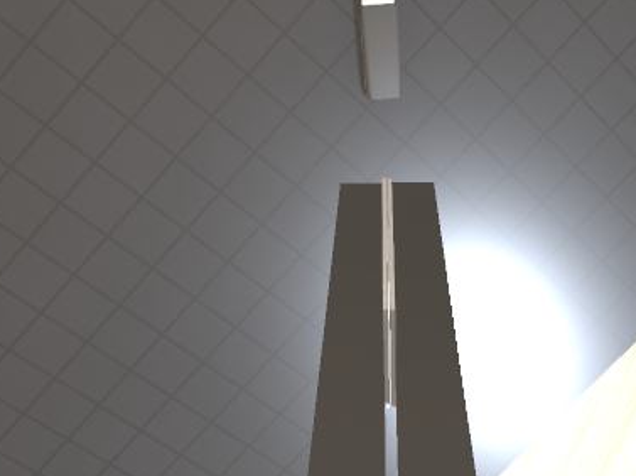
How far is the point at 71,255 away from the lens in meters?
0.239

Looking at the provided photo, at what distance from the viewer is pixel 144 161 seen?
0.226 meters

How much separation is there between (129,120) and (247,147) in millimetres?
45

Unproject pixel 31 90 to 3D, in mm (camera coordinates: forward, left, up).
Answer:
(216, 105, 55)

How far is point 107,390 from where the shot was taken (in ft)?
0.854

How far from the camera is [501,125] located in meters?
0.226

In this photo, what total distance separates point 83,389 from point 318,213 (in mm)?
125

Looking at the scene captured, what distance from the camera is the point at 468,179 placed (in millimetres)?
233

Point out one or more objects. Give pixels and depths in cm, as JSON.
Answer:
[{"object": "USB stick", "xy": [380, 36], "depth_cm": 20.5}]

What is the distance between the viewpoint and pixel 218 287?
0.246 metres

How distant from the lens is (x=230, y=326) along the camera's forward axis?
25.2 centimetres

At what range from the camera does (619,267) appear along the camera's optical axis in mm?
250

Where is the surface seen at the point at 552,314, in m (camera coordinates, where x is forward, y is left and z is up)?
(0.257, -0.109, -0.035)
